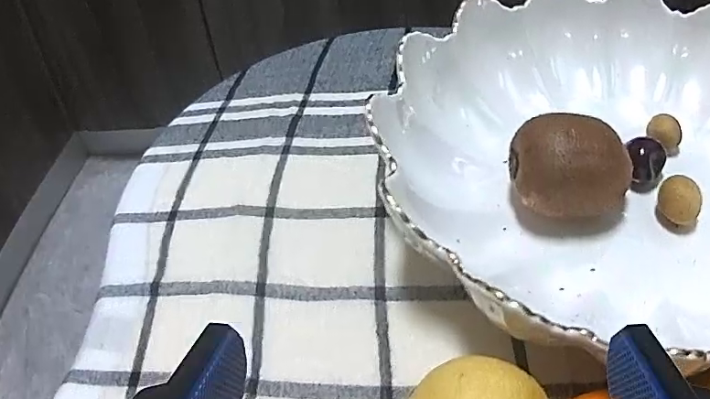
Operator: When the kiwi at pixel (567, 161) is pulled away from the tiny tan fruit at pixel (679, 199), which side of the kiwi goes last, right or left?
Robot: Right.
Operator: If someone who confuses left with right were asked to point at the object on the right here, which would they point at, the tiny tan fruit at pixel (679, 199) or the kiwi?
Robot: The kiwi.
